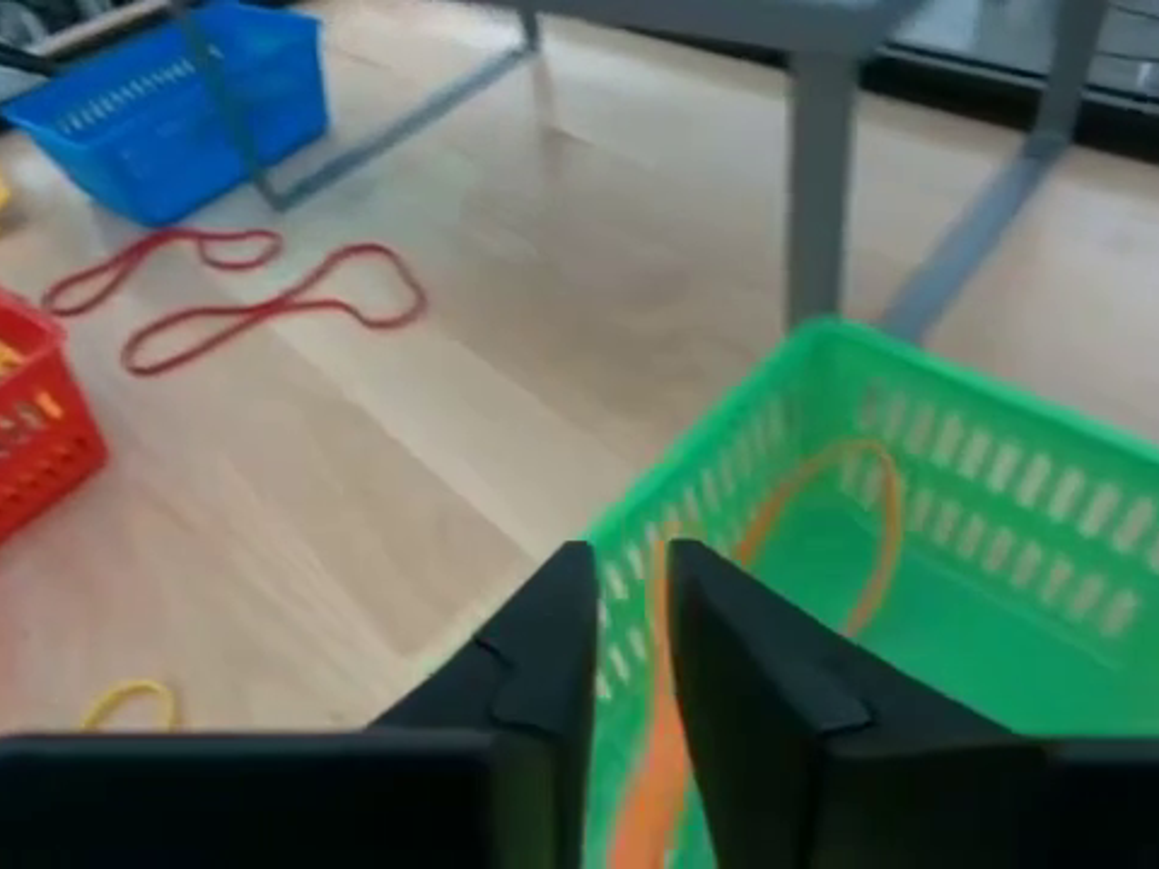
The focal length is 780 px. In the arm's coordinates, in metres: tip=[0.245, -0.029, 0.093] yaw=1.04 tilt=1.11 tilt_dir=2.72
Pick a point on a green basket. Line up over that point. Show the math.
Green basket: at (1032, 517)
Going straight down, the gripper lands at: (686, 801)
Offset right in the picture ≈ 0.090 m
Offset up in the picture ≈ 0.053 m
Picture right, in the arm's axes = (cos(yaw), sin(yaw)) = (cos(1.04), sin(1.04)) = (0.506, 0.862)
Picture up, in the arm's axes = (-sin(yaw), cos(yaw)) = (-0.862, 0.506)
Move = offset right × picture right + offset up × picture up = 0.090 × (0.506, 0.862) + 0.053 × (-0.862, 0.506) = (0.000, 0.104) m
Target = tip + move = (0.245, -0.029) + (0.000, 0.104) = (0.245, 0.075) m
Length of the move = √(0.000² + 0.104²) = 0.104 m
Lined up before moving (within 0.02 m)? 0.104 ≥ 0.02, so no
